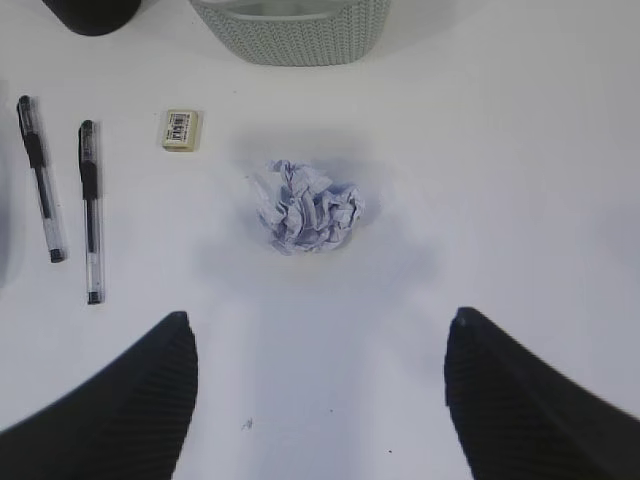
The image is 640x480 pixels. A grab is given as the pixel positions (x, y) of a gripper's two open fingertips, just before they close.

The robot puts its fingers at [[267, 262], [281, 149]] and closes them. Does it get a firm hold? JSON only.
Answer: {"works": true}

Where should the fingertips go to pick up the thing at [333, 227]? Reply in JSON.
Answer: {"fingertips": [[259, 226], [324, 173]]}

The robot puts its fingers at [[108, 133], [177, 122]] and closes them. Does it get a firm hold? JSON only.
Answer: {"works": false, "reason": "finger_hits_object"}

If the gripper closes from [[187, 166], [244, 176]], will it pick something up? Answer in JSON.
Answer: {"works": false, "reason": "misses"}

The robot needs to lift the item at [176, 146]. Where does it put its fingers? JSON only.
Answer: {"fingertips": [[156, 132], [208, 133]]}

